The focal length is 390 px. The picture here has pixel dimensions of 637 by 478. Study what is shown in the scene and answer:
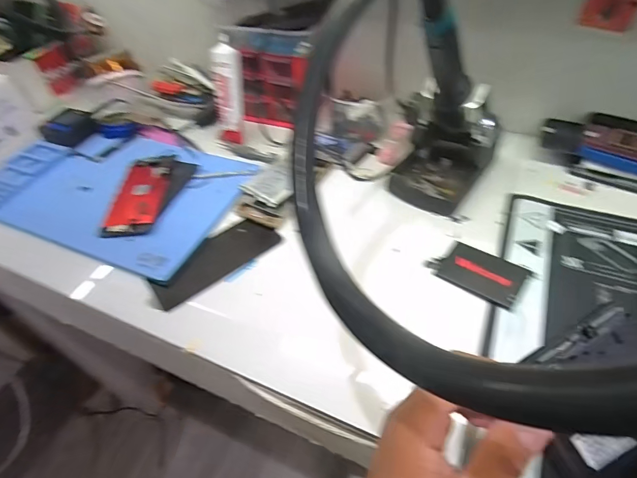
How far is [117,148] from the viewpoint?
632 millimetres

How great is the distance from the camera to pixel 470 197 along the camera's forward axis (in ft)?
1.67

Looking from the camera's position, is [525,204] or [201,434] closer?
[525,204]

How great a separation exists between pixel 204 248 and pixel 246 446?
2.459ft

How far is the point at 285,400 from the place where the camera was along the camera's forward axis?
35.1cm

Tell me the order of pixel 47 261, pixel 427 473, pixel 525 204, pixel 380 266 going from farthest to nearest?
1. pixel 47 261
2. pixel 525 204
3. pixel 380 266
4. pixel 427 473

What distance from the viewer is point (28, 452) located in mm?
1060

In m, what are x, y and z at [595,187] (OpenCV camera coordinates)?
(0.356, -0.066, 0.501)

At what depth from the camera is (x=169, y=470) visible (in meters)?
1.02

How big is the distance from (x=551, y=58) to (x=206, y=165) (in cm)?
50.4

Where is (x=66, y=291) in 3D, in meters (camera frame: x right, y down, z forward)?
(-0.677, 0.140, 1.047)

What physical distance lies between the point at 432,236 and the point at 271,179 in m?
0.23

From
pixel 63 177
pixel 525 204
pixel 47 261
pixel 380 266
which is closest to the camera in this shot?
pixel 380 266

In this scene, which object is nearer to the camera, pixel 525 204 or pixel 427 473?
pixel 427 473

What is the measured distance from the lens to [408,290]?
0.42 meters

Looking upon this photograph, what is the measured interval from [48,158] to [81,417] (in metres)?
0.86

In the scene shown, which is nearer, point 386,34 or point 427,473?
point 427,473

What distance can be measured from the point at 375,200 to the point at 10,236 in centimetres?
80.2

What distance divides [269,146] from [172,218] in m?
0.19

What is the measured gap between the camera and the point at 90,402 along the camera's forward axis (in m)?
1.10

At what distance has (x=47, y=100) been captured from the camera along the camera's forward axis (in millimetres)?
736

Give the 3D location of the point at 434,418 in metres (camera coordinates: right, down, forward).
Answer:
(0.060, 0.093, 0.202)

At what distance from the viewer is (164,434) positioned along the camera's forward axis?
1.08m
